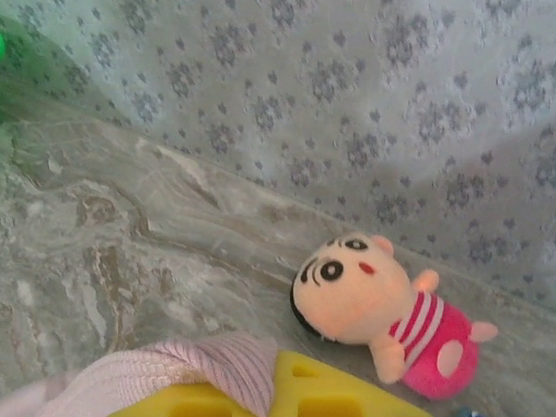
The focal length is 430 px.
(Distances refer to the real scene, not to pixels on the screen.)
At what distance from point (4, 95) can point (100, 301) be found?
37.9 centimetres

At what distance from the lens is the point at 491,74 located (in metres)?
0.37

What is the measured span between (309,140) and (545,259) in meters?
0.29

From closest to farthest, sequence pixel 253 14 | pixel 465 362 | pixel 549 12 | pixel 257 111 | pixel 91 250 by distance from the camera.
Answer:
pixel 549 12
pixel 465 362
pixel 253 14
pixel 91 250
pixel 257 111

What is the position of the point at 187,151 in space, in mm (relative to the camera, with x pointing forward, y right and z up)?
(592, -126, 79)

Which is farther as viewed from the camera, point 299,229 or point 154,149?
point 154,149

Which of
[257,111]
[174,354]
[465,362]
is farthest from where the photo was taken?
[257,111]

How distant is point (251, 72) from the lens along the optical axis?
466mm

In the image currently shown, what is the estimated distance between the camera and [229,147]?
0.55 m

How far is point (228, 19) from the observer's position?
0.43 m

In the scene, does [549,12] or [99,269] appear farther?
[99,269]

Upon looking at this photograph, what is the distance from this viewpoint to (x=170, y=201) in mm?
514

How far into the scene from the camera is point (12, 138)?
543mm

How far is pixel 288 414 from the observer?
66 millimetres

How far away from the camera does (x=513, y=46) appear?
35.2cm

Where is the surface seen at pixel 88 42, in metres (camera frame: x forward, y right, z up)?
(0.531, -0.241, 0.211)

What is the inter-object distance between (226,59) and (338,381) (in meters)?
0.44

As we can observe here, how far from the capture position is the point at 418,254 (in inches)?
21.03

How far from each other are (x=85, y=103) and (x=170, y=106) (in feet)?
0.51

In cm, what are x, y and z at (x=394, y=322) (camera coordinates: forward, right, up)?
(37.6, 10.2, -10.0)

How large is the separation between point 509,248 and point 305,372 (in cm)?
47.4

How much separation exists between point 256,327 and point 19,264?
0.26m

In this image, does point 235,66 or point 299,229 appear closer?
point 235,66
